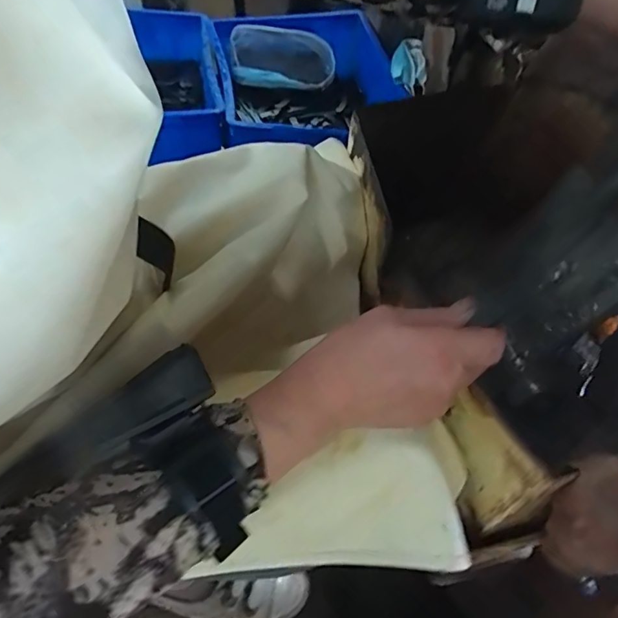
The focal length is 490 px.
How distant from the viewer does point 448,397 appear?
29.7cm

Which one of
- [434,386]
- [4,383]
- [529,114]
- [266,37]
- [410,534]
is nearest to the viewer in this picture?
[4,383]

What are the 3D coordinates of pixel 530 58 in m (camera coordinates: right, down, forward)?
(0.268, -0.303, 0.596)

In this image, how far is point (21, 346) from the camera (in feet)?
0.642

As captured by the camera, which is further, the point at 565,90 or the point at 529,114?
the point at 529,114

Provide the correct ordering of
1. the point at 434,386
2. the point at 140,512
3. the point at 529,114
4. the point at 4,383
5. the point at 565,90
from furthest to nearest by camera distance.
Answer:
the point at 529,114 > the point at 565,90 > the point at 434,386 > the point at 140,512 > the point at 4,383

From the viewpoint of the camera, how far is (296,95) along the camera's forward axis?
930 mm

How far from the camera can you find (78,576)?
0.698ft

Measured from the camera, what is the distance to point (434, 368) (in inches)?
11.37

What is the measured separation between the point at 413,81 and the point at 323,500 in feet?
2.262

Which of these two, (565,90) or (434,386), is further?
(565,90)

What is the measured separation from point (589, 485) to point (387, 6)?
1.168 feet

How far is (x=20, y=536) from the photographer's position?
0.216m

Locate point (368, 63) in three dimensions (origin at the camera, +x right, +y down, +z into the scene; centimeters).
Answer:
(11.1, -45.8, 92.1)

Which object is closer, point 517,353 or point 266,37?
point 517,353

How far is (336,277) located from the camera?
0.535 meters

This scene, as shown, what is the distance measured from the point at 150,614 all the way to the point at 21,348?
85.2 cm

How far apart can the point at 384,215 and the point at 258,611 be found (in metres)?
0.496

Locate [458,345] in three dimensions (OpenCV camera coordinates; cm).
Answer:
(8.9, 2.2, 29.0)

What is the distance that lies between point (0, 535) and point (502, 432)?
30.0 centimetres

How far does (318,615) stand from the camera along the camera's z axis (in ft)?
3.220

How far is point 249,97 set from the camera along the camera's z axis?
90.0 cm

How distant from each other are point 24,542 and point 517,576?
77.5cm
